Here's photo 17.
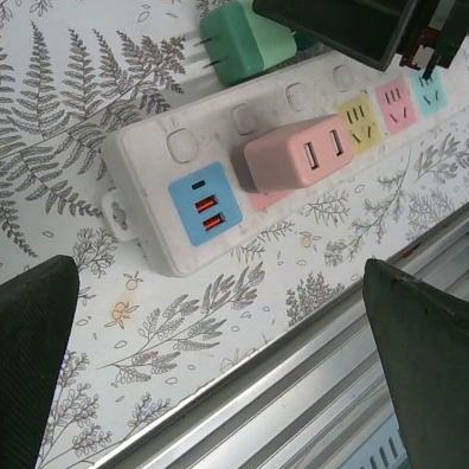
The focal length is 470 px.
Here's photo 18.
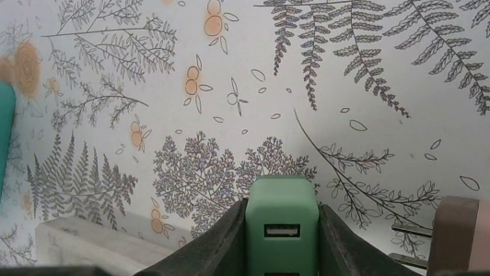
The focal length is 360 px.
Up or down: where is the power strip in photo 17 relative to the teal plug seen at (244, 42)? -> down
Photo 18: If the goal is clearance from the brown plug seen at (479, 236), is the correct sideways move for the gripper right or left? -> left
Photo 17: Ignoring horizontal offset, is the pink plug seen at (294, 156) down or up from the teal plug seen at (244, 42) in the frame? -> down
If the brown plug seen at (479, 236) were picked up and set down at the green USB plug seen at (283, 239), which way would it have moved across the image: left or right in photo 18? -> left
